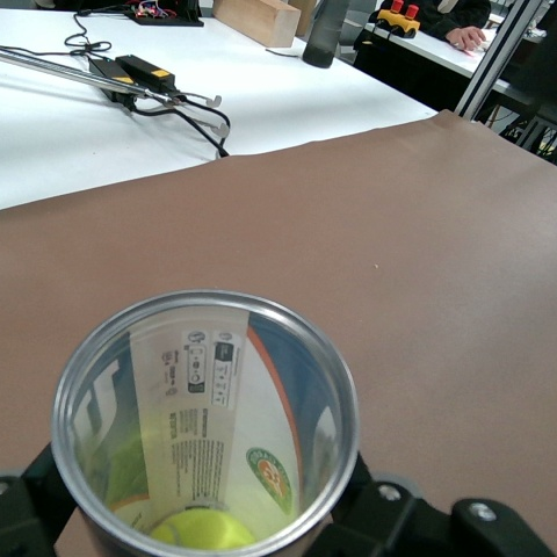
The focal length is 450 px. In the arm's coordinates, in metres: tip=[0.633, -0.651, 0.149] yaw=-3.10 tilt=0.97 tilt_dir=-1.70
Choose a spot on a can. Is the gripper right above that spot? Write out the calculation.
Can: at (204, 399)
Spot straight below the gripper: (202, 467)
Error right in the picture ≈ -0.005 m
Error up in the picture ≈ 0.011 m
Picture right, in the arm's axes = (cos(yaw), sin(yaw)) = (cos(-3.10), sin(-3.10)) = (-0.999, -0.042)
Picture up, in the arm's axes = (-sin(yaw), cos(yaw)) = (0.042, -0.999)
Move = error right × picture right + error up × picture up = -0.005 × (-0.999, -0.042) + 0.011 × (0.042, -0.999) = (0.005, -0.011) m
Target = tip + move = (0.633, -0.651) + (0.005, -0.011) = (0.638, -0.662) m
Length of the move = √(0.005² + (-0.011)²) = 0.012 m
Lined up (within 0.02 m)? 0.012 < 0.02, so yes
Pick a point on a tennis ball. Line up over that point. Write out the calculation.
Tennis ball: at (194, 528)
Spot straight below the gripper: (202, 467)
Error right in the picture ≈ 0.001 m
Error up in the picture ≈ -0.014 m
Picture right, in the arm's axes = (cos(yaw), sin(yaw)) = (cos(-3.10), sin(-3.10)) = (-0.999, -0.042)
Picture up, in the arm's axes = (-sin(yaw), cos(yaw)) = (0.042, -0.999)
Move = error right × picture right + error up × picture up = 0.001 × (-0.999, -0.042) + (-0.014) × (0.042, -0.999) = (-0.002, 0.014) m
Target = tip + move = (0.633, -0.651) + (-0.002, 0.014) = (0.631, -0.637) m
Length of the move = √((-0.002)² + 0.014²) = 0.014 m
Lined up before the move (within 0.02 m)? 0.014 < 0.02, so yes
